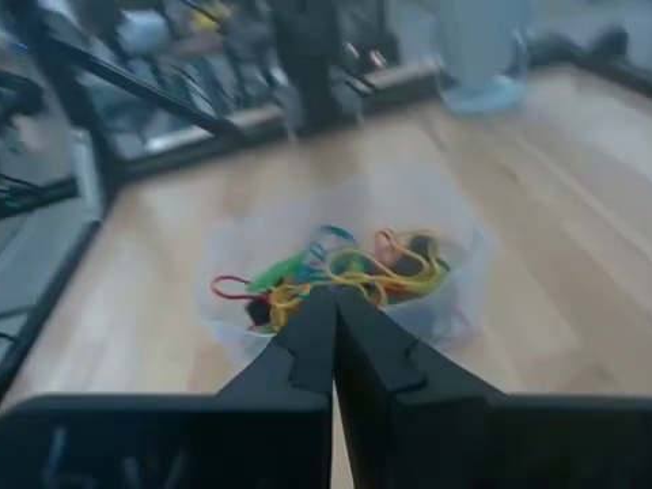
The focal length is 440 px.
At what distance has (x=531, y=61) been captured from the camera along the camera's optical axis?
720mm

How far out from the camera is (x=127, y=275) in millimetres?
493

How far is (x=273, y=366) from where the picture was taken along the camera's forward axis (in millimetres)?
67

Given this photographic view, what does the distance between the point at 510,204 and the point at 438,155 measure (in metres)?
0.142

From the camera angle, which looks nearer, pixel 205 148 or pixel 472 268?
pixel 472 268

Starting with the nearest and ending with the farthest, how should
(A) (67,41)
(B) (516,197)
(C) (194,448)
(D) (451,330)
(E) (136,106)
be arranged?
(C) (194,448) → (D) (451,330) → (B) (516,197) → (A) (67,41) → (E) (136,106)

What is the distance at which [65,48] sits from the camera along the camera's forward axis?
60.6 centimetres

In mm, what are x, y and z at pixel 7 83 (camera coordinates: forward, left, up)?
(825, 640, 324)

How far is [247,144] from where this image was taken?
0.725 meters

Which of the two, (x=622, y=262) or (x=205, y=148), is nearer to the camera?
(x=622, y=262)

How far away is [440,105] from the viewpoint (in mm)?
688

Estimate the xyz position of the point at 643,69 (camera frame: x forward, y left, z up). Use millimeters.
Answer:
(589, -398, 220)

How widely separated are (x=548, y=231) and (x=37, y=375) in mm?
480

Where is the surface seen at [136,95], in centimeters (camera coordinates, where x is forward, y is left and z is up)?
(66.9, 29.9, 23.5)

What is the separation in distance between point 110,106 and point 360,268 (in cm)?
54.8

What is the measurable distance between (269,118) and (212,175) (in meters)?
0.144

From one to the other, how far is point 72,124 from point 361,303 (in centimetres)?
71.8

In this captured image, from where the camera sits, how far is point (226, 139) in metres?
0.723

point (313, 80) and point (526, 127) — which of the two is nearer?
point (526, 127)

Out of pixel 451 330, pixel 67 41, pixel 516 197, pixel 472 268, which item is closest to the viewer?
pixel 451 330

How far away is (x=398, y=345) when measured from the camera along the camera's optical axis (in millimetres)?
76

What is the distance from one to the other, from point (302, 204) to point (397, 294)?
232 millimetres

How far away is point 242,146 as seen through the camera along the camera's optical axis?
0.725m
